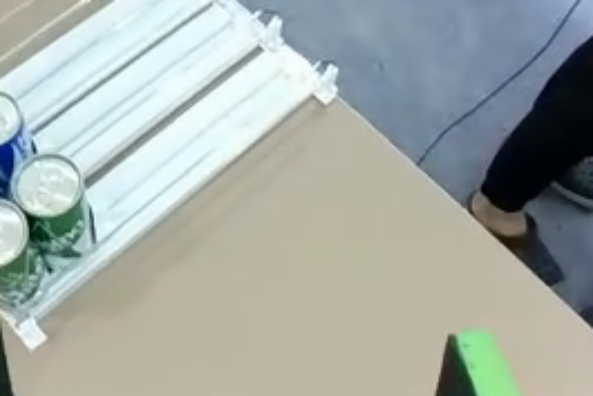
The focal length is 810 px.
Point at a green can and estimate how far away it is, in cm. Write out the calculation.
Location: (48, 189)
Endpoints: (30, 219), (84, 193)
Apparent size = sqrt((84 - 30)^2 + (219 - 193)^2) = 60 px
Real size ≈ 4.4 cm
Depth = focal length * real size / apparent size = 810 * 4.4 / 60 = 59.4 cm
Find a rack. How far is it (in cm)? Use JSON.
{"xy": [168, 79], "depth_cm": 78.2}
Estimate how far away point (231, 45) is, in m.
0.803
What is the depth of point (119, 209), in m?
0.716
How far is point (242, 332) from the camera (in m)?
0.675
